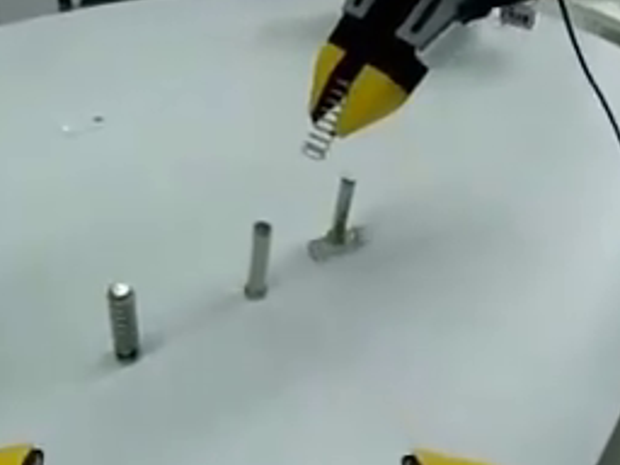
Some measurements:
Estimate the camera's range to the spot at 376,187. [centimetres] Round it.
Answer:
Around 50 cm.
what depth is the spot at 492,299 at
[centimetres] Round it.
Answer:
Around 39 cm.
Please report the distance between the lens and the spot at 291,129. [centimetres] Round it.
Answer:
Around 58 cm.
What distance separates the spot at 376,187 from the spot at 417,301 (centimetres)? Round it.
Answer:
Around 16 cm.
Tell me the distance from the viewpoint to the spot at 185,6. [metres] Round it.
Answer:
Around 1.07 m.
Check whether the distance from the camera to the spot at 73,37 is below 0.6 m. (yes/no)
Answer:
No.
